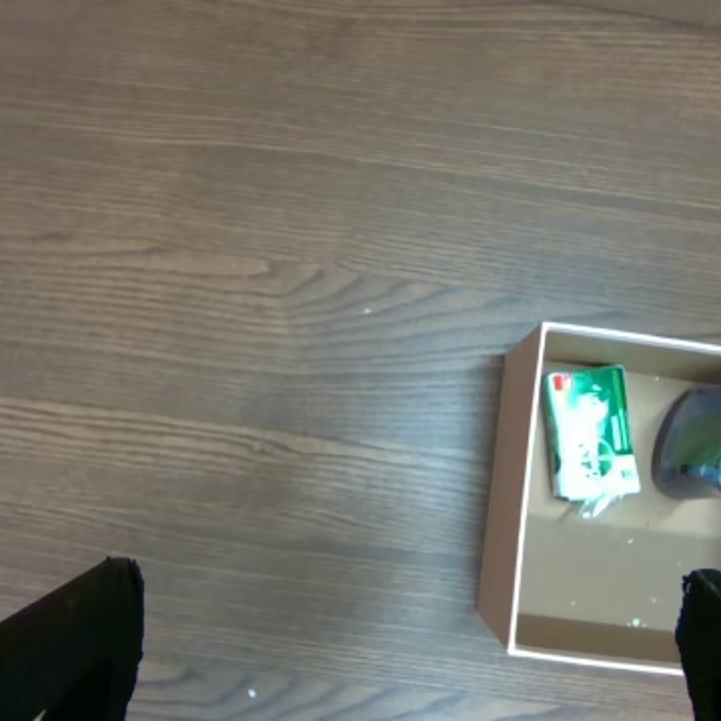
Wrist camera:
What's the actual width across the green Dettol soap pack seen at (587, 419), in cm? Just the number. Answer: 6
